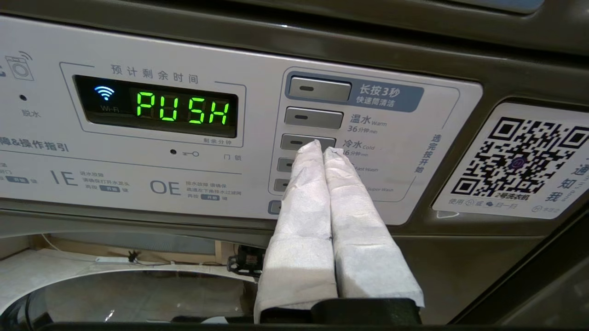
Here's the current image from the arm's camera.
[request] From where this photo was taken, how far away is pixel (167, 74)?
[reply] About 5.0 inches
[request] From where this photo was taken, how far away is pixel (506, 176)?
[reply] About 7.4 inches
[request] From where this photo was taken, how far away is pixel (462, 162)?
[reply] About 7.0 inches
